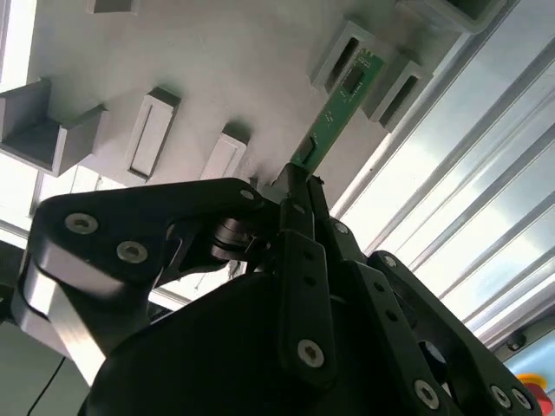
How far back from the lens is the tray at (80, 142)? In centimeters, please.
~19.9 centimeters
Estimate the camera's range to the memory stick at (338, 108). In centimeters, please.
~16.3 centimeters
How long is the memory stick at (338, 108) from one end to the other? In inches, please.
~2.4 inches
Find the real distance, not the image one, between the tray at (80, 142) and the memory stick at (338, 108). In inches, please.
~5.8 inches
